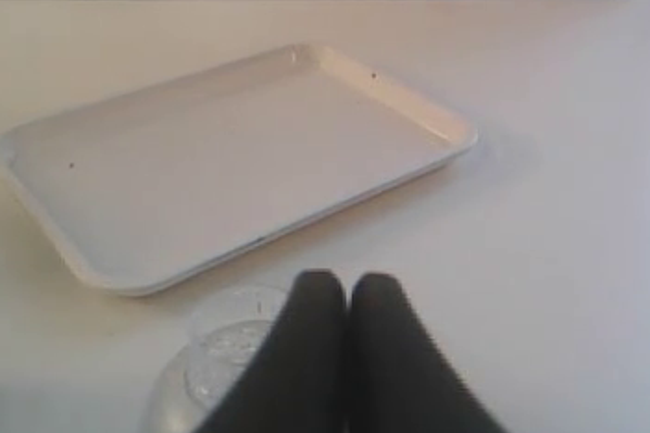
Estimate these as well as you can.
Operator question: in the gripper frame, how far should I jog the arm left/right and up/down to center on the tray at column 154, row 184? Left by 96 millimeters and down by 133 millimeters
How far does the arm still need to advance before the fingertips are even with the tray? 356 millimeters
